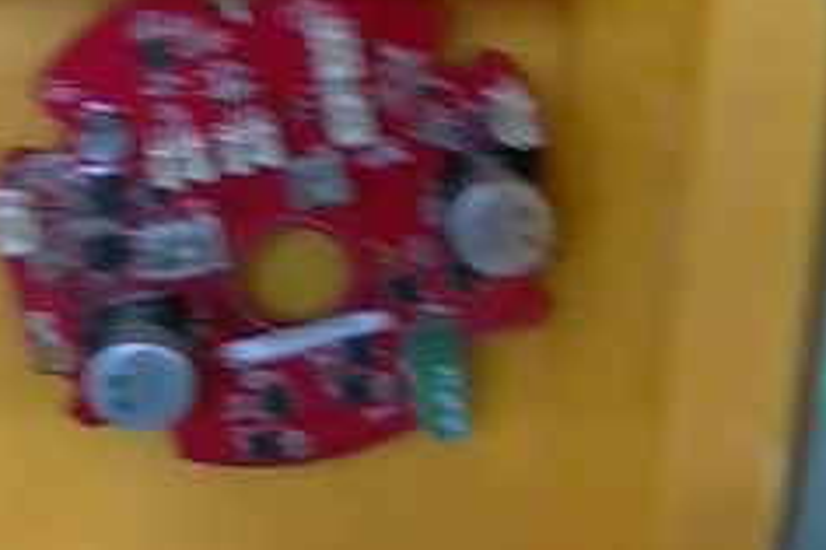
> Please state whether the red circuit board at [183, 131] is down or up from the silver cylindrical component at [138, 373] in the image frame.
up
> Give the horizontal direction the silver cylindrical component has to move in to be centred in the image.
right
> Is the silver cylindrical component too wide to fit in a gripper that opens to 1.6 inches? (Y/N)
N
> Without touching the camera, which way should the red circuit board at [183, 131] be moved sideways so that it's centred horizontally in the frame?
right
